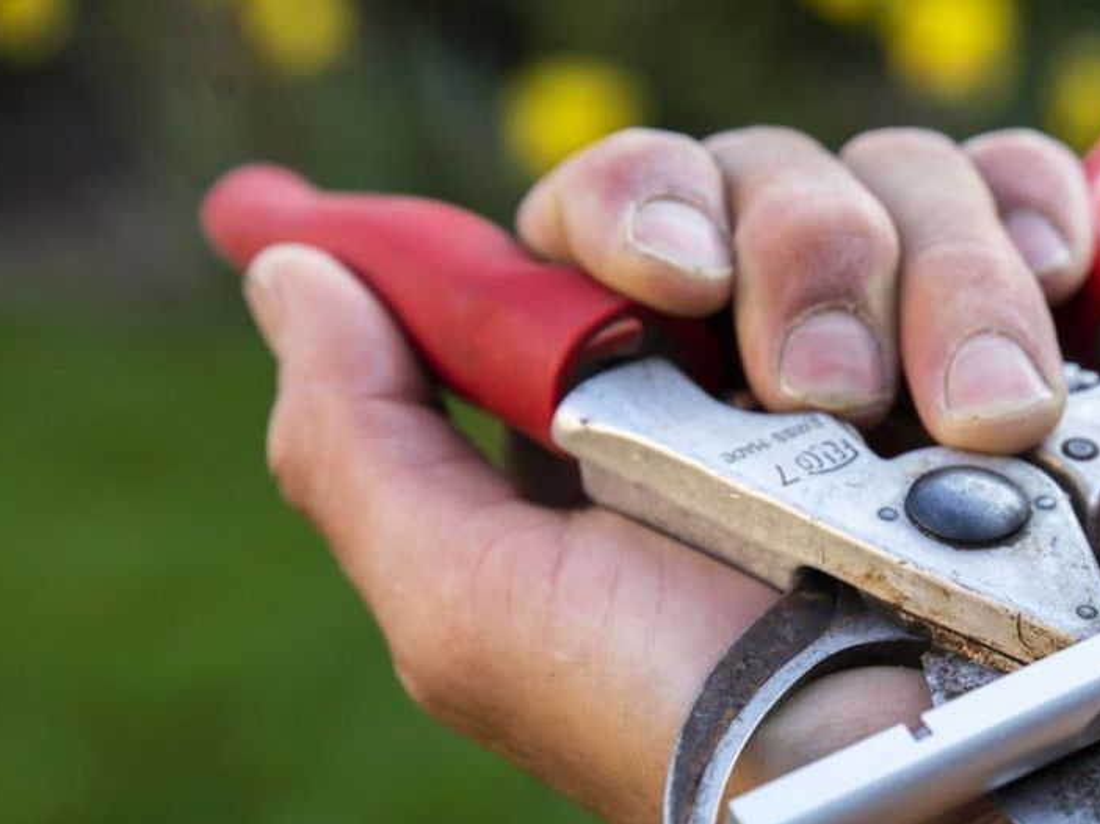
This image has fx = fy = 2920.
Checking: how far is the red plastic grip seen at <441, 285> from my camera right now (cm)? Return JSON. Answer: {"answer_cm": 47.1}
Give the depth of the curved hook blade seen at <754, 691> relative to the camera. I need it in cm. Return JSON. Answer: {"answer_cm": 38.5}
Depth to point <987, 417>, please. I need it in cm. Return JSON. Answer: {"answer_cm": 42.5}
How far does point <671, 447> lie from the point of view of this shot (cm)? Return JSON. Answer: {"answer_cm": 42.0}
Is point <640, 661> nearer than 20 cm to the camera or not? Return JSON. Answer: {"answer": false}
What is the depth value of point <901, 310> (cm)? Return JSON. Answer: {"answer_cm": 45.3}
